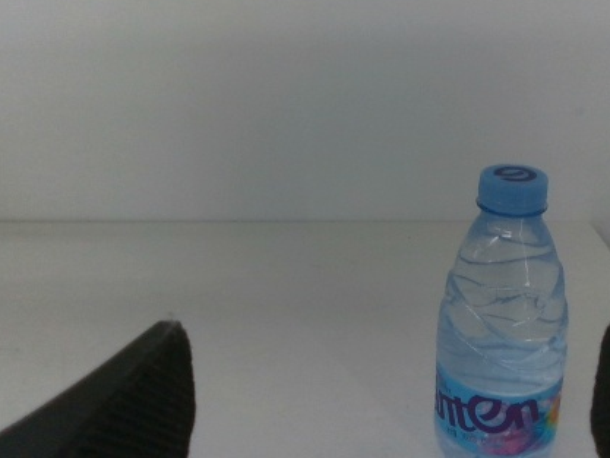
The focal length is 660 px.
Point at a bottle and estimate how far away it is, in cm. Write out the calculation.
Position in the image: (503, 305)
Opposite edges: (440, 310), (566, 313)
Span in the image = √((566 - 440)² + (313 - 310)²) = 126 px
True span ≈ 6.0 cm
Depth = focal length × true span / span in the image = 660 × 6.0 / 126 = 31.4 cm
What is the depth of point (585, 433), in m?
0.38
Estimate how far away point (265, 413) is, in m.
0.40
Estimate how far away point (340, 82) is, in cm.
59.4
